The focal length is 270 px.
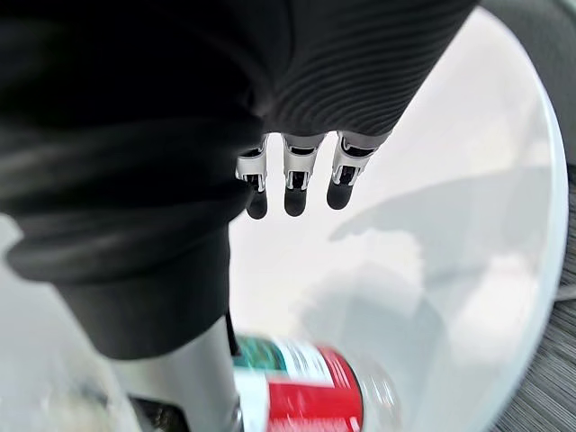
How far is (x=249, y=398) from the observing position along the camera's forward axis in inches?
3.82

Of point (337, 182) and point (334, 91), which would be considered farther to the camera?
point (337, 182)

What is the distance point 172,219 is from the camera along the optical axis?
5.1 centimetres

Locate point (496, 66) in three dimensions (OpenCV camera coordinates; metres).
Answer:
(0.124, -0.092, 0.155)

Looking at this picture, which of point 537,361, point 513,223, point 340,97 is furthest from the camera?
point 537,361

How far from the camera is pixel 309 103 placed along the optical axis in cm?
6.8

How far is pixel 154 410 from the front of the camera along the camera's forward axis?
2.53 inches

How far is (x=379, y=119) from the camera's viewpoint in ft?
0.264

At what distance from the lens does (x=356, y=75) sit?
6.1cm

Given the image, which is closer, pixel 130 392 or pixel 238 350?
pixel 130 392

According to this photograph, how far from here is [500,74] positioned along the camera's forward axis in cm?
15.3

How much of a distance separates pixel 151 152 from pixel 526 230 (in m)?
0.164

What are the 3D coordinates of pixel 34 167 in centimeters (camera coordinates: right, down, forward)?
(-3.7, -0.9, 4.1)

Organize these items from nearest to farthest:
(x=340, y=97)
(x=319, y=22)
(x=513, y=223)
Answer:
(x=319, y=22), (x=340, y=97), (x=513, y=223)

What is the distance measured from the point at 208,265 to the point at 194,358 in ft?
0.075

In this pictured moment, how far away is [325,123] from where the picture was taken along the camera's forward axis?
0.261 feet

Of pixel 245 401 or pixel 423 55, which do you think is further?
pixel 245 401

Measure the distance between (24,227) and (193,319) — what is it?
0.115 feet

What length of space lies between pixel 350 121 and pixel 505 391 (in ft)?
0.421

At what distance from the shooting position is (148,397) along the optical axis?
63 mm

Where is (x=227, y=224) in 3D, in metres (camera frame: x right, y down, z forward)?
(-0.012, -0.001, 0.061)

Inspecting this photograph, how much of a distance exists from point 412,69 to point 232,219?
2.09 inches
